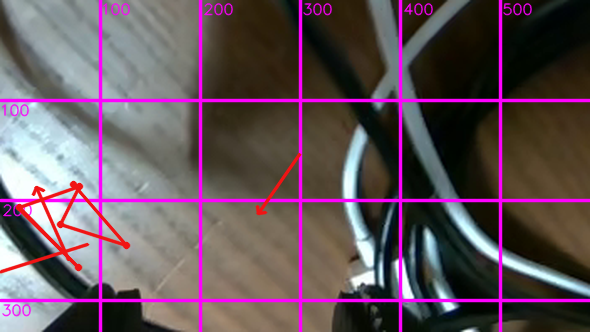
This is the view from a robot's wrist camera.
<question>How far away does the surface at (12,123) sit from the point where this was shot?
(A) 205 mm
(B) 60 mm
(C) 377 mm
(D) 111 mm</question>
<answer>D</answer>
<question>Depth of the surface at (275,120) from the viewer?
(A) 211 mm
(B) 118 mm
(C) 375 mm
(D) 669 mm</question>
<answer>B</answer>
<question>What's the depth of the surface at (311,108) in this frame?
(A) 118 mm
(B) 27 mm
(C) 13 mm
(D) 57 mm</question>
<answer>A</answer>
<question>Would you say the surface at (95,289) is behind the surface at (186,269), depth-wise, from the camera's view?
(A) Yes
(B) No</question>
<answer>B</answer>
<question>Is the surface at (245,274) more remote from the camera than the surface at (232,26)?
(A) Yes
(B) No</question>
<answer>A</answer>
